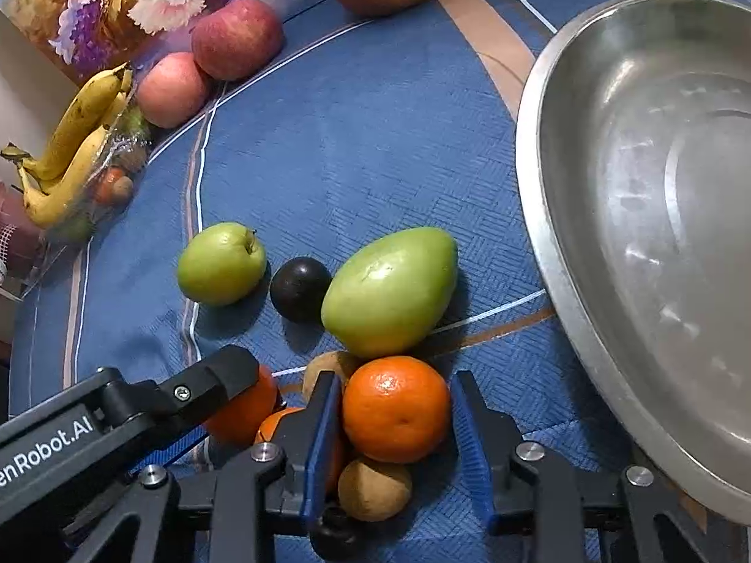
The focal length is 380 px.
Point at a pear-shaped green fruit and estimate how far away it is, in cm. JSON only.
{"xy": [392, 291], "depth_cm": 11.7}
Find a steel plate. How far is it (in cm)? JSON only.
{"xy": [701, 164], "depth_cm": 11.3}
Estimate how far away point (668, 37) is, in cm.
11.5
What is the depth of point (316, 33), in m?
0.239
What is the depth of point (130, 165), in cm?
27.1
